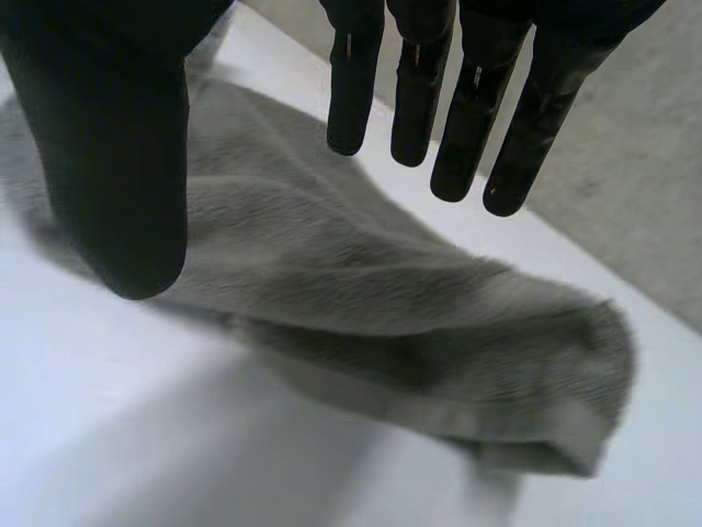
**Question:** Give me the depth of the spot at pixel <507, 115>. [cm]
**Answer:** Estimated at 64.5 centimetres.

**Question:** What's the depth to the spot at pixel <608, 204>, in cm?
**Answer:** 59.5 centimetres from the camera.

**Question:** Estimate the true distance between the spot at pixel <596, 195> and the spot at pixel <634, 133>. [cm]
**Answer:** Looks like 9.1 centimetres.

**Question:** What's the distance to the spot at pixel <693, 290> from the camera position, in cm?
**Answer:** That's 56.1 centimetres.

